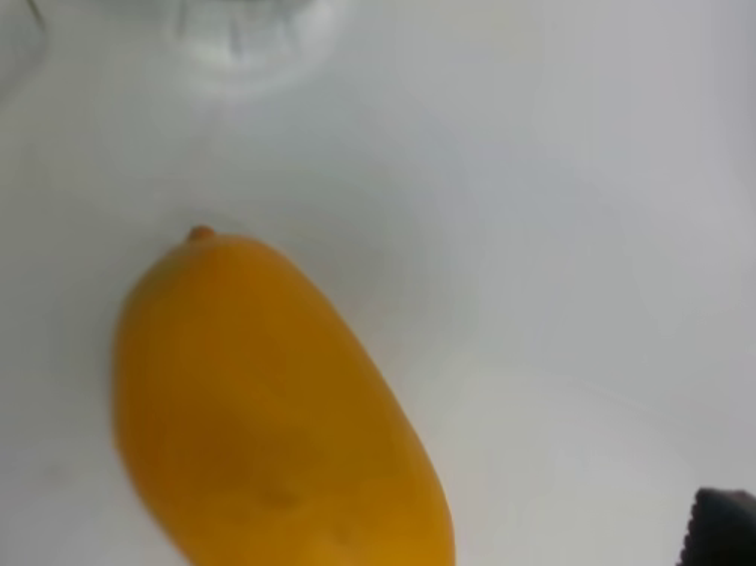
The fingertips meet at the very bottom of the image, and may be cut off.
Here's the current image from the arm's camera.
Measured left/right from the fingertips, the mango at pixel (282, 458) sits 0.2 centimeters to the left.
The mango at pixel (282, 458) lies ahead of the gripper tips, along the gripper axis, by 7.4 centimeters.
